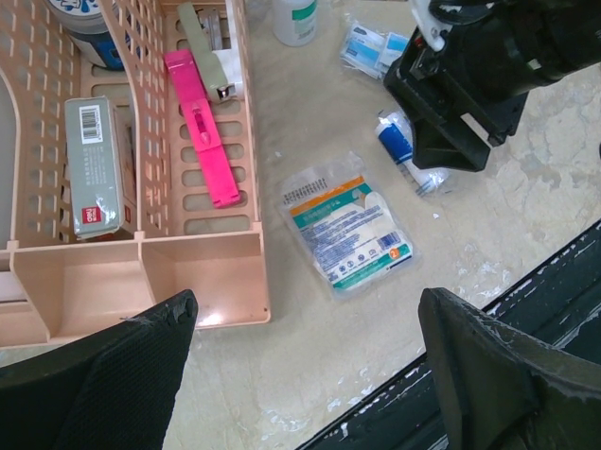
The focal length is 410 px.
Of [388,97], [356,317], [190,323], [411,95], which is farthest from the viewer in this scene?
[388,97]

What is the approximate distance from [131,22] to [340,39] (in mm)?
213

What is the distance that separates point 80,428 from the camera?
86 mm

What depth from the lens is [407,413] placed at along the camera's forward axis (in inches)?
13.41

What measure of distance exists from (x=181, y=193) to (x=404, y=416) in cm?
27.9

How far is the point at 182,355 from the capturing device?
13.8 centimetres

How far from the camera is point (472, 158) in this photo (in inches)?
11.13

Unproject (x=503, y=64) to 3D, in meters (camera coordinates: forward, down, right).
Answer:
(0.232, -0.096, 0.122)

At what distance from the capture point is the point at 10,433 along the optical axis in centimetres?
6.9

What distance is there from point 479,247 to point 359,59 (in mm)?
225

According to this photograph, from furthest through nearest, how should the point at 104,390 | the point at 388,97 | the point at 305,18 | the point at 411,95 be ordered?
the point at 388,97 → the point at 305,18 → the point at 411,95 → the point at 104,390

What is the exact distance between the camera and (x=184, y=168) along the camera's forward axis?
0.39 meters

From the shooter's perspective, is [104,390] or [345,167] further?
[345,167]

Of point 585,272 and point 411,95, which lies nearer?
point 411,95

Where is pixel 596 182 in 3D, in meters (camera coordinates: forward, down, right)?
(0.402, -0.045, 0.315)

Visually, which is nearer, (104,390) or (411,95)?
(104,390)

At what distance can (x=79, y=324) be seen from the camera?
12.93 inches

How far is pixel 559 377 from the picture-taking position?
6.7cm

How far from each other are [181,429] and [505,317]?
30.1 cm

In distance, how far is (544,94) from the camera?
1.397 feet

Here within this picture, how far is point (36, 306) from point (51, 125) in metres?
0.15

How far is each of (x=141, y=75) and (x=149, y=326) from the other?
0.868 ft

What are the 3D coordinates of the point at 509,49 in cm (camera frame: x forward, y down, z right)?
(22.4, -10.2, 12.1)
